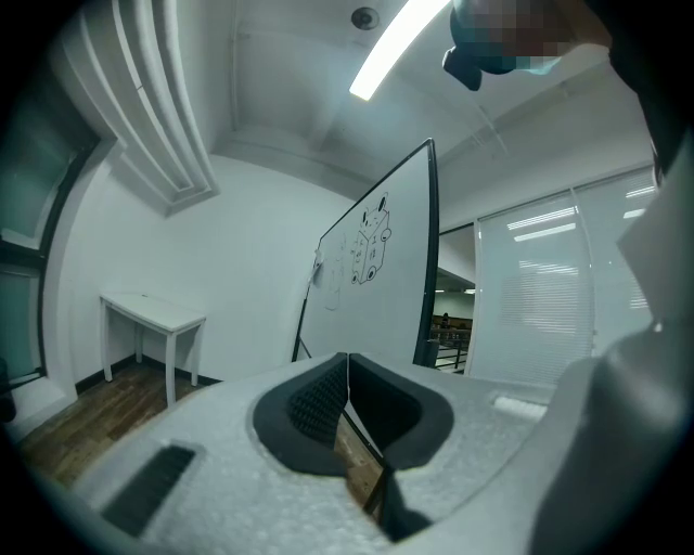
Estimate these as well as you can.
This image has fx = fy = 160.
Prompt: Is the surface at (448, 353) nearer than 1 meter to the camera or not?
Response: No.

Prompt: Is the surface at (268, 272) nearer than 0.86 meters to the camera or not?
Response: No.

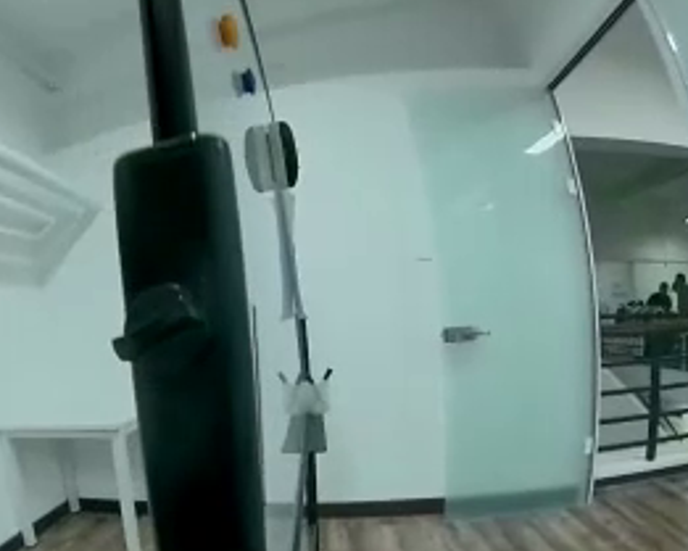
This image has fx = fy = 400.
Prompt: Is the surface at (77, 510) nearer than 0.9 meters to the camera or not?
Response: No.

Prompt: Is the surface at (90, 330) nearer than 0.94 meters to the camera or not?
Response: No.

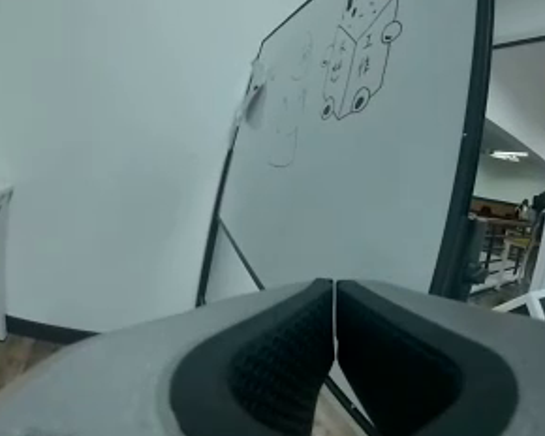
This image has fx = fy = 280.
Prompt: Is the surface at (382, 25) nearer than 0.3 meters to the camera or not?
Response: No.

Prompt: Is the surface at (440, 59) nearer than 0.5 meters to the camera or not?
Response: Yes.

